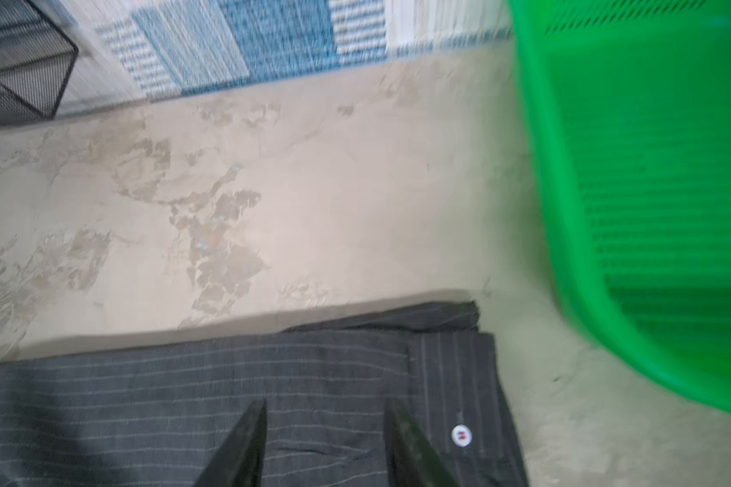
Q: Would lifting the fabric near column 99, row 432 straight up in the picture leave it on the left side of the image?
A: Yes.
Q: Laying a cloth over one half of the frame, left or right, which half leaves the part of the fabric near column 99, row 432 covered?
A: Left.
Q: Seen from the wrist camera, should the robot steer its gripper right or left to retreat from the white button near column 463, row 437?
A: Left.
